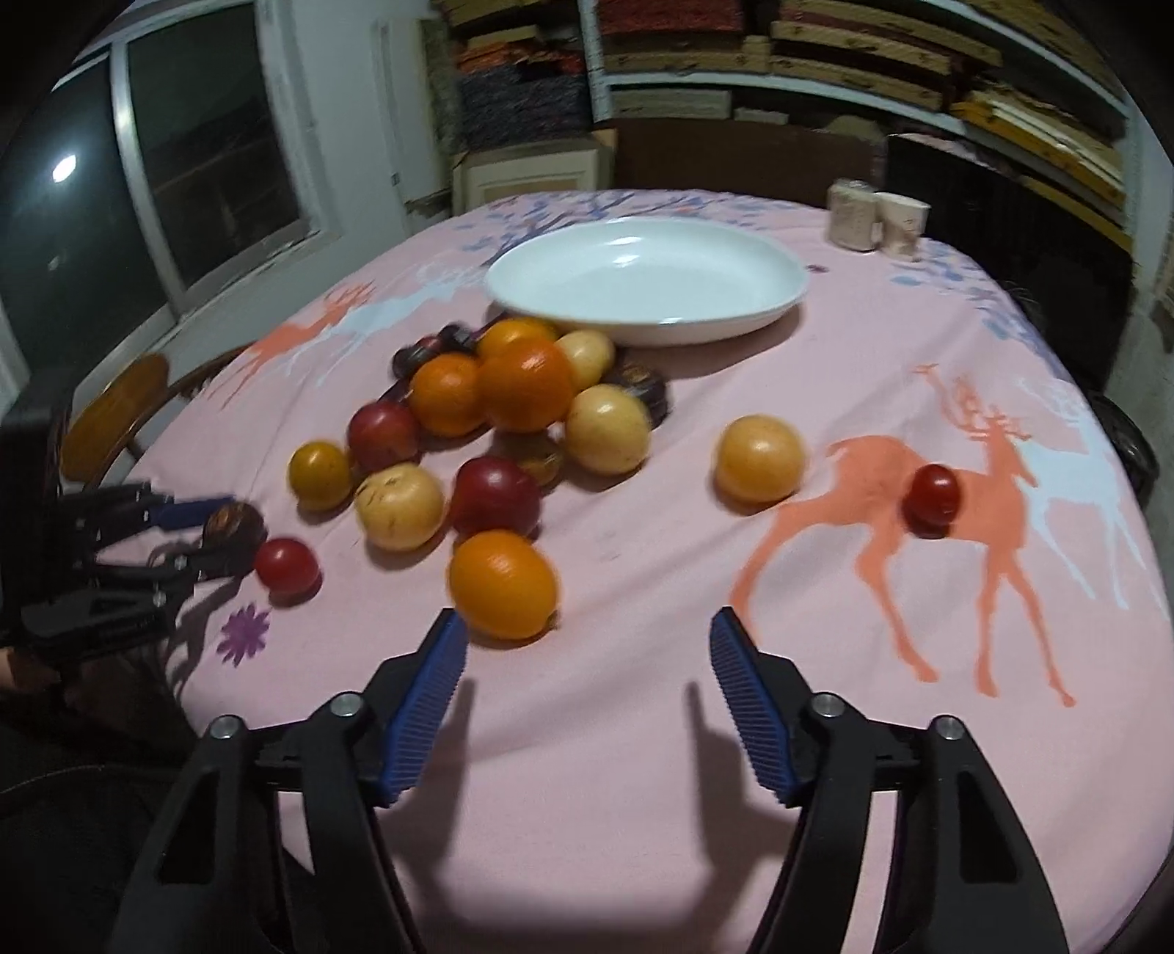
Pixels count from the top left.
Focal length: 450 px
Looking at the small orange seen at column 446, row 395 and the cherry tomato seen at column 287, row 568, what sits nearer the lens is the cherry tomato.
The estimated width of the yellow fruit seen at column 609, row 425 is 38mm.
